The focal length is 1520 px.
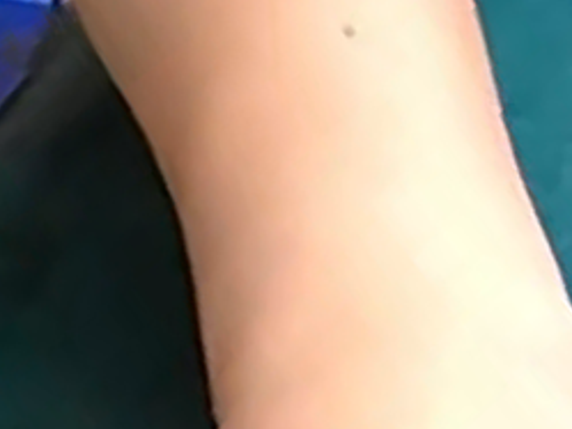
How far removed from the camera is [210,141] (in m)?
0.228

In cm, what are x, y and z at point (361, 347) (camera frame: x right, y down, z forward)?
(0.9, 1.6, 17.9)

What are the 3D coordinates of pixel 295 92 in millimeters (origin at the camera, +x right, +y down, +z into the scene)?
(1, -17, 218)

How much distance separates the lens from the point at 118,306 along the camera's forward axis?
12.32 inches

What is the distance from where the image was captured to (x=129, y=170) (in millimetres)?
340

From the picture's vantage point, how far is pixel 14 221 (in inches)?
13.08

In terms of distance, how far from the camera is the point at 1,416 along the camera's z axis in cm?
29.4

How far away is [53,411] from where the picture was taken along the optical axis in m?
0.295

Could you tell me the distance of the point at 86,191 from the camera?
0.335 m

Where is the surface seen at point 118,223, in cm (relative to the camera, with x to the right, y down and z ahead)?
(-3.5, 0.2, 32.7)

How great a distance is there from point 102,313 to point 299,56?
10.5cm

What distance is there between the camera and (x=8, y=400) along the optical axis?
29.7 centimetres

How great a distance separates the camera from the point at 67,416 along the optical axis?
0.962ft
